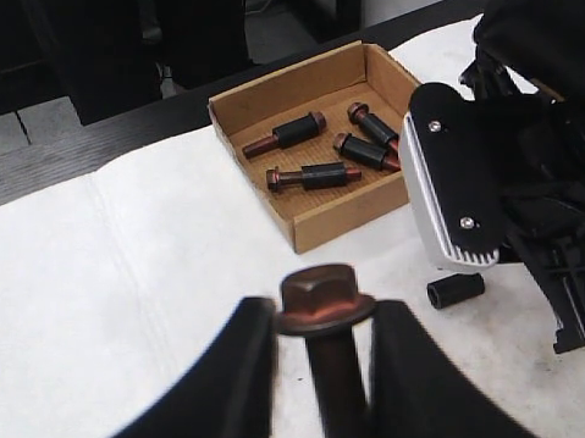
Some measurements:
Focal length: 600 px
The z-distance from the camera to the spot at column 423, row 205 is 0.244 m.
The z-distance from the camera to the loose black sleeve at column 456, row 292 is 0.390 m.
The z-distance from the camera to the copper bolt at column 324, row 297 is 0.116 m.
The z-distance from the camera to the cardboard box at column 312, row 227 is 0.415 m.
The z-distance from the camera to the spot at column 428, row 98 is 0.253 m.
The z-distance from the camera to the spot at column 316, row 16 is 1.815 m.
